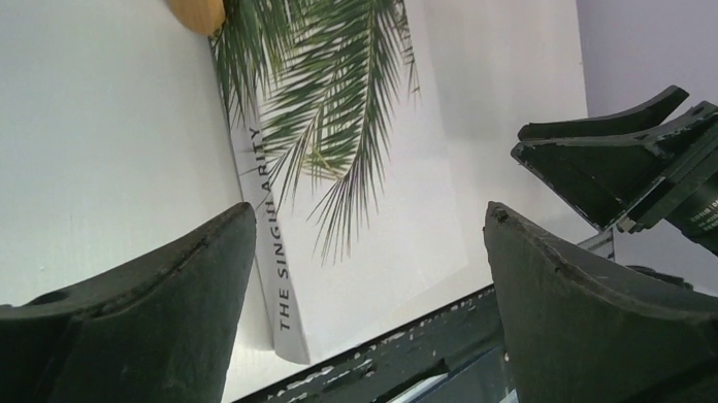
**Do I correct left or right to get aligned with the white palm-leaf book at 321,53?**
Left.

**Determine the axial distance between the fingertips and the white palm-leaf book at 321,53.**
15.0 centimeters.

